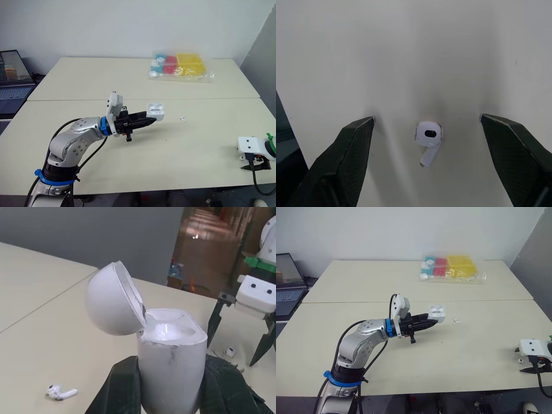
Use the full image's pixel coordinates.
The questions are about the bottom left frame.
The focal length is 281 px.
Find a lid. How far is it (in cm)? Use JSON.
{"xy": [114, 298], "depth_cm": 7.5}
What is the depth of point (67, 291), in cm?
49.5
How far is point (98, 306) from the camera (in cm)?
7.7
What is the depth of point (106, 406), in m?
0.068
